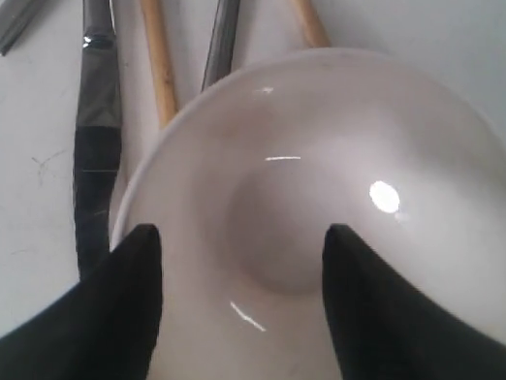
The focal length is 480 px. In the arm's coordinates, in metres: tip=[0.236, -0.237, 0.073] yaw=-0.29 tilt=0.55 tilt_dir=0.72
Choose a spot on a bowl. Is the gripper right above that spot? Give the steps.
Bowl: pixel (346, 163)
Where the gripper would land: (210, 242)
Error right in the picture ≈ 0.049 m
Error up in the picture ≈ 0.026 m
Picture right, in the arm's axes = (cos(yaw), sin(yaw)) = (cos(-0.29), sin(-0.29)) = (0.958, -0.286)
Picture up, in the arm's axes = (-sin(yaw), cos(yaw)) = (0.286, 0.958)
Move = error right * picture right + error up * picture up = 0.049 * (0.958, -0.286) + 0.026 * (0.286, 0.958) = (0.054, 0.011) m
New position = tip + move = (0.236, -0.237) + (0.054, 0.011) = (0.290, -0.226) m
Length of the move = sqrt(0.054^2 + 0.011^2) = 0.055 m
Lined up (within 0.02 m)? 0.055 >= 0.02, so no
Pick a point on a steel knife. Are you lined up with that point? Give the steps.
Steel knife: pixel (96, 104)
Where the gripper would land: (210, 242)
Error right in the picture ≈ -0.035 m
Error up in the picture ≈ 0.045 m
Picture right, in the arm's axes = (cos(yaw), sin(yaw)) = (cos(-0.29), sin(-0.29)) = (0.958, -0.286)
Picture up, in the arm's axes = (-sin(yaw), cos(yaw)) = (0.286, 0.958)
Move = error right * picture right + error up * picture up = -0.035 * (0.958, -0.286) + 0.045 * (0.286, 0.958) = (-0.021, 0.053) m
New position = tip + move = (0.236, -0.237) + (-0.021, 0.053) = (0.215, -0.184) m
Length of the move = sqrt((-0.021)^2 + 0.053^2) = 0.057 m
Lined up (within 0.02 m)? 0.057 >= 0.02, so no
